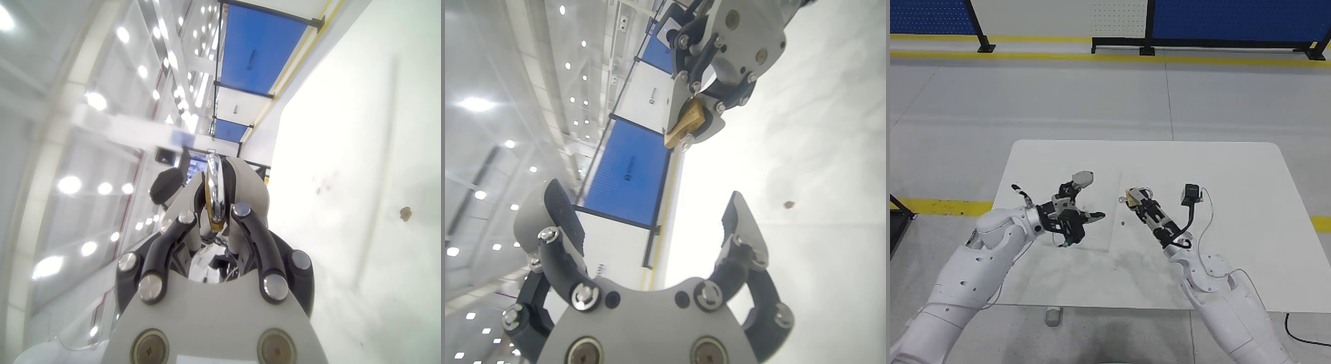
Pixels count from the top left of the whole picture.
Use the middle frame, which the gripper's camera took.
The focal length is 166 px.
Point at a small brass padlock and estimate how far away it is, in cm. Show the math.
Position in the image: (686, 122)
Edge pixels: (669, 148), (701, 104)
Apparent size = sqrt((701 - 669)**2 + (148 - 104)**2) = 54 px
Real size ~ 4.8 cm
Distance from the camera = focal length * real size / apparent size = 166 * 4.8 / 54 = 14.8 cm
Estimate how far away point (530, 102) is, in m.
4.602
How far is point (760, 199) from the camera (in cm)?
26.4
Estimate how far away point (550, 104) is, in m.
4.690
